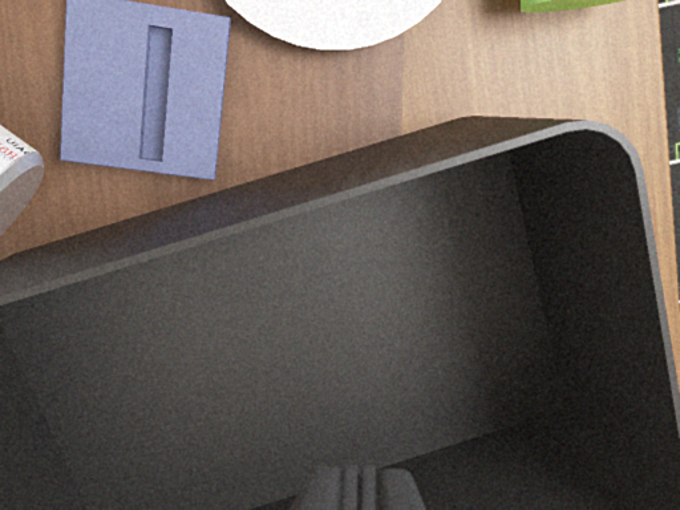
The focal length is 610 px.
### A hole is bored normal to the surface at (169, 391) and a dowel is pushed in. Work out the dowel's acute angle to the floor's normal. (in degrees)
about 0 degrees

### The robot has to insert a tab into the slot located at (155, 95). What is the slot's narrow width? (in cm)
about 1 centimeter

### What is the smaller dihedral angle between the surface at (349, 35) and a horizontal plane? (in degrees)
about 17 degrees

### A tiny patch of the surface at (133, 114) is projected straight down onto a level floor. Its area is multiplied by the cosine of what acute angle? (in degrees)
about 0 degrees

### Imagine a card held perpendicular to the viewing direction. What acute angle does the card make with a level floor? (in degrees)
about 15 degrees

